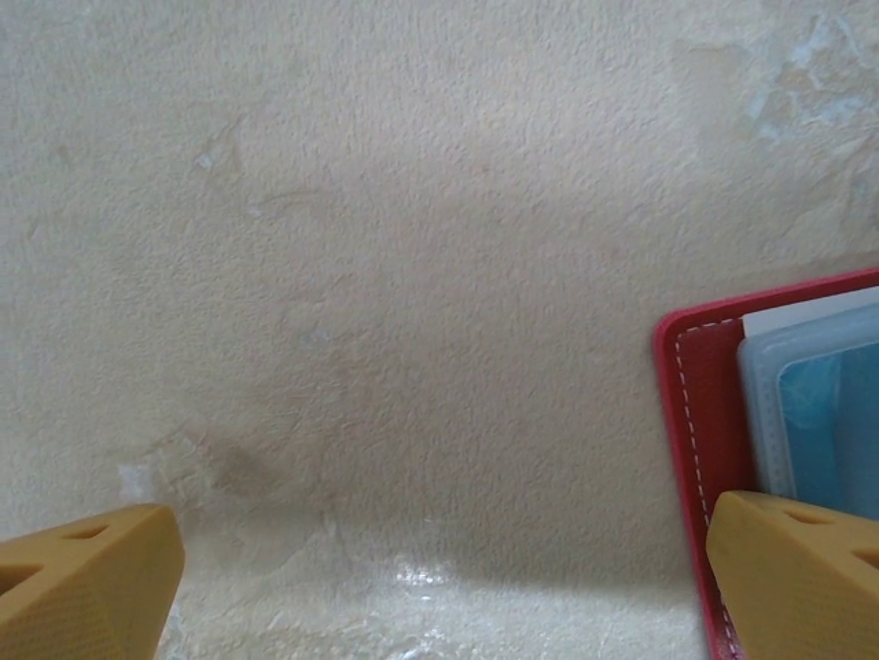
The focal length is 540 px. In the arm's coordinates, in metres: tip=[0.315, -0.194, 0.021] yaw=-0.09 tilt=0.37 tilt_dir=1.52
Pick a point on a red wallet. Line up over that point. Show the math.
Red wallet: pixel (697, 340)
Going straight down, the gripper lands at: (439, 509)
Offset right in the picture ≈ 0.044 m
Offset up in the picture ≈ 0.032 m
Picture right, in the arm's axes = (cos(yaw), sin(yaw)) = (cos(-0.09), sin(-0.09)) = (0.996, -0.090)
Picture up, in the arm's axes = (-sin(yaw), cos(yaw)) = (0.090, 0.996)
Move = offset right * picture right + offset up * picture up = 0.044 * (0.996, -0.090) + 0.032 * (0.090, 0.996) = (0.047, 0.028) m
Target = tip + move = (0.315, -0.194) + (0.047, 0.028) = (0.362, -0.166) m
Distance to move = sqrt(0.047^2 + 0.028^2) = 0.055 m
Lined up already (within 0.02 m)? 0.055 >= 0.02, so no
